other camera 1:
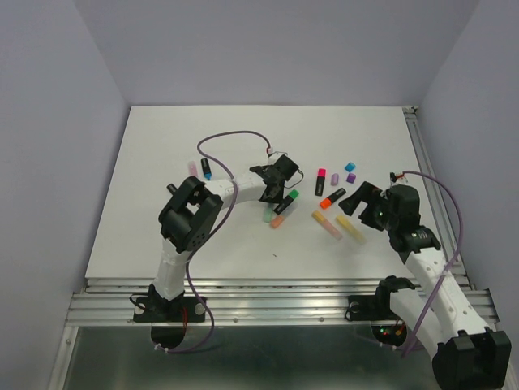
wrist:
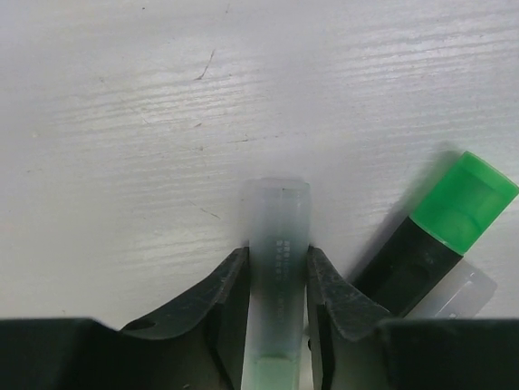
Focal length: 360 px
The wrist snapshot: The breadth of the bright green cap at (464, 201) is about 0.032 metres.
